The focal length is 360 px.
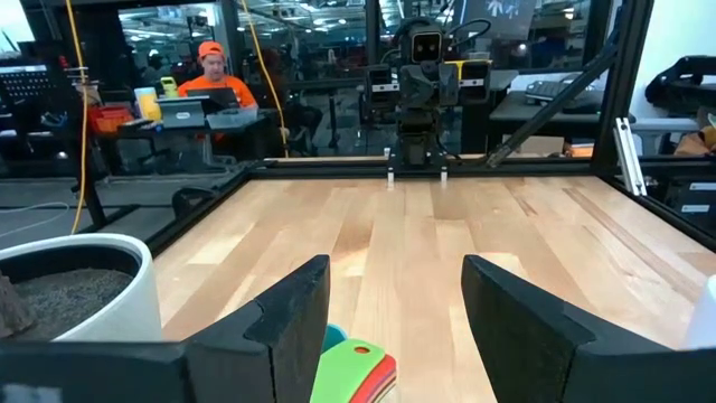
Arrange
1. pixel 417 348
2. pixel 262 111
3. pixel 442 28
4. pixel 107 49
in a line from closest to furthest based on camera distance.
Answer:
pixel 417 348 → pixel 442 28 → pixel 262 111 → pixel 107 49

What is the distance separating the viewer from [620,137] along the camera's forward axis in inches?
25.52

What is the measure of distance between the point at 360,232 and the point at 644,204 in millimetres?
455

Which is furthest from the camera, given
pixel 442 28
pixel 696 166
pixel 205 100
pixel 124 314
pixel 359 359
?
pixel 205 100

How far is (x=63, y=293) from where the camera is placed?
21.8cm

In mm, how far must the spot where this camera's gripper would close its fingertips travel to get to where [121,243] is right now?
208

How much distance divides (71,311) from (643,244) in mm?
583

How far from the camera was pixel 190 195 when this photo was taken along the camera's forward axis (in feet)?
2.114

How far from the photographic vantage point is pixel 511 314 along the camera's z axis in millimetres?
76

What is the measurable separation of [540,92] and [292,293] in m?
1.268

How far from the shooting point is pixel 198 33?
3.207 metres

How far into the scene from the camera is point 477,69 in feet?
1.850

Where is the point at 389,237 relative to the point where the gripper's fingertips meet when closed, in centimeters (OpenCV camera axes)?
(3.1, 2.7, 40.9)

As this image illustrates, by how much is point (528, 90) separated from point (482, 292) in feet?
4.161

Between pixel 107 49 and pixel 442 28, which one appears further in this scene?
pixel 107 49

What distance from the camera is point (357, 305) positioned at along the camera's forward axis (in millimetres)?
382

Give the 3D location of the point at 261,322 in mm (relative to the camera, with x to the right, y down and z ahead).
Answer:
(-18, 21, 65)

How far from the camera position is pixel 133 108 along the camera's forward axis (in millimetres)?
2182

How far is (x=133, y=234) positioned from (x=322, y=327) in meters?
2.823

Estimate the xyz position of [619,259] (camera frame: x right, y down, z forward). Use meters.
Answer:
(0.310, 0.064, 0.431)

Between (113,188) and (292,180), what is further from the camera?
(113,188)

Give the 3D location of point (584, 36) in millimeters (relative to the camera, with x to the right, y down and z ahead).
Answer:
(1885, -1428, 3027)

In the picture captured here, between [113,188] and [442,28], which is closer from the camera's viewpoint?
[442,28]

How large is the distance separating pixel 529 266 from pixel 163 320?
0.412m

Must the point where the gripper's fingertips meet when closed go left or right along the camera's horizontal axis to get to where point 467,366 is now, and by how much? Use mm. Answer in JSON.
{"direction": "right", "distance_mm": 78}

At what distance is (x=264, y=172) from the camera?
0.795 m

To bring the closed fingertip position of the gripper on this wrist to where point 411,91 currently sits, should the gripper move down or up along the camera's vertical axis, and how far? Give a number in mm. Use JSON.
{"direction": "up", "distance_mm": 196}
